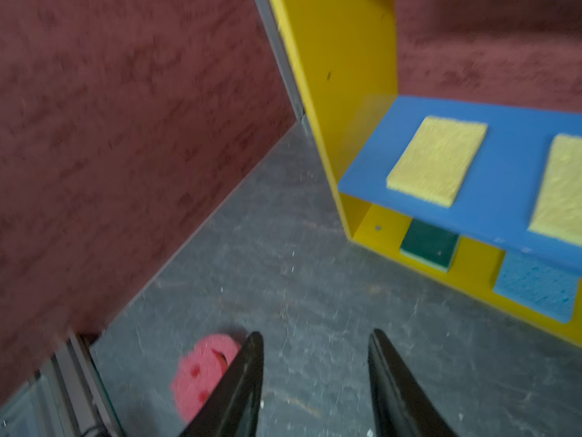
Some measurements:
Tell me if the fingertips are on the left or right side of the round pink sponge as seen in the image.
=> Right.
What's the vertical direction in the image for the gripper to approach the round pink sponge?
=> Down.
